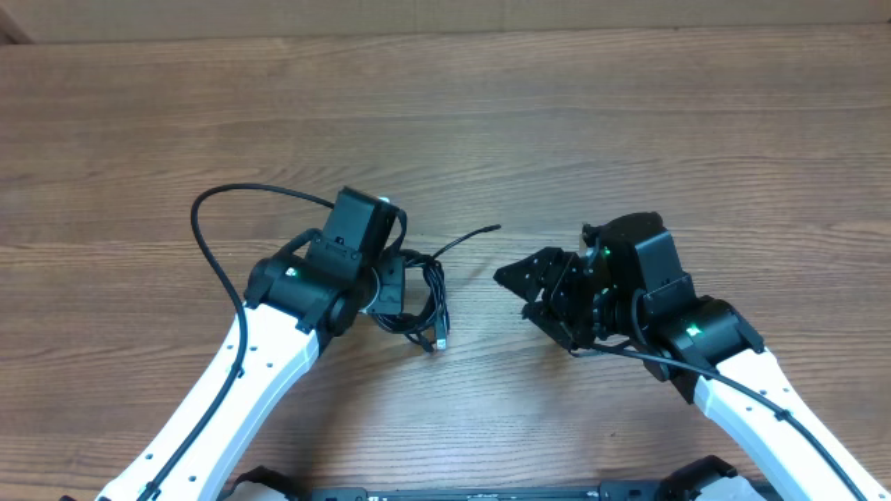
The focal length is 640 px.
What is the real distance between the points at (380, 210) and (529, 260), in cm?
20.3
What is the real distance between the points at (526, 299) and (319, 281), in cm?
24.3
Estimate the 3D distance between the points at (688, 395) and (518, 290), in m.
0.207
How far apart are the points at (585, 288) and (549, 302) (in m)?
0.043
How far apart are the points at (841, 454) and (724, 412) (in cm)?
8.3
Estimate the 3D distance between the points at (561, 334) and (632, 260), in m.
0.152
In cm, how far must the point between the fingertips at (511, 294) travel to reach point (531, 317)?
3.7
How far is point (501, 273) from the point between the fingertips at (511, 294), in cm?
3.7
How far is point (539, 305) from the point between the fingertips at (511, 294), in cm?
3.8
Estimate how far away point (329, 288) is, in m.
0.514
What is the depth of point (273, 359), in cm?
47.5
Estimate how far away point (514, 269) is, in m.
0.726
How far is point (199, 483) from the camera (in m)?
0.419
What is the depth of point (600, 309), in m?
0.643
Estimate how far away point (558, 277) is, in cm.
66.2
